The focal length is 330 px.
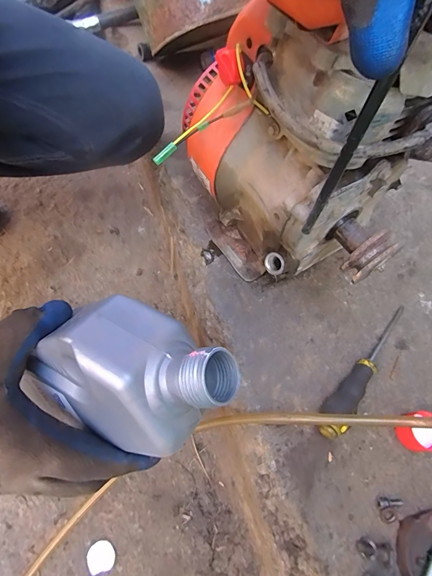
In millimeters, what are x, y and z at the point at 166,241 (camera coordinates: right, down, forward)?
(-84, -78, 547)

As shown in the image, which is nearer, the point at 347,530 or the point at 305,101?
the point at 305,101

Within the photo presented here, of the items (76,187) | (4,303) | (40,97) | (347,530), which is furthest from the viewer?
(76,187)

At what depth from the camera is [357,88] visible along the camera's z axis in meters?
0.218

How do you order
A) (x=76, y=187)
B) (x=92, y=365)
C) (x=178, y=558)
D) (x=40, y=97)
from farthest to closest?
(x=76, y=187) > (x=178, y=558) > (x=40, y=97) > (x=92, y=365)

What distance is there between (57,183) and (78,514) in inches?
20.86

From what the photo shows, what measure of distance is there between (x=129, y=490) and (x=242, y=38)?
1.625 ft

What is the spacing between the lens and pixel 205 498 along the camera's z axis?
1.328 ft

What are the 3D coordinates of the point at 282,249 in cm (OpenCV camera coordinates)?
(7.1, -4.1, 34.5)

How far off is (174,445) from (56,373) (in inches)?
3.66

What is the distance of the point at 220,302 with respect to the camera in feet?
1.270

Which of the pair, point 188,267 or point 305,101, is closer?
point 305,101

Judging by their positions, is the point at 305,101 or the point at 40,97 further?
the point at 40,97

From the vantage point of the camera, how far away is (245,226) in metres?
0.407

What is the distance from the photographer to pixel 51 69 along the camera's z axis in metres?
0.343

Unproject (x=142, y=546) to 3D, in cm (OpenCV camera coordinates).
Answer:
(-8.7, 30.5, 38.5)

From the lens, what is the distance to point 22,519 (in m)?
0.394

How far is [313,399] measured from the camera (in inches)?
13.71

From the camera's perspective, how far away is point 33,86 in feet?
1.123

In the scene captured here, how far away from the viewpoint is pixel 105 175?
625 mm

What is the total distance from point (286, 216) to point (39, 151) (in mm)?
306

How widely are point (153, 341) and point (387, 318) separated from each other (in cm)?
32.2

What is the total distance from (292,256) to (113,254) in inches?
12.81
